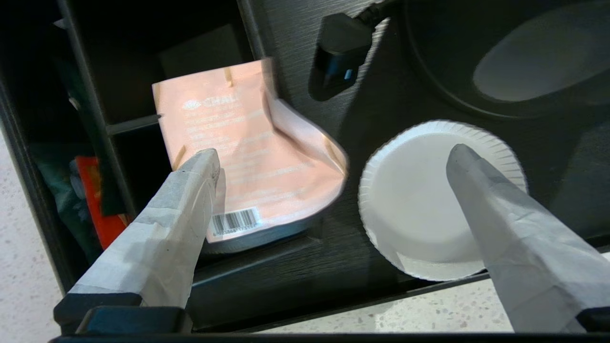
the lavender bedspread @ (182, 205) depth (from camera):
No lavender bedspread visible
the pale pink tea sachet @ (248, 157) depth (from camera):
155mm
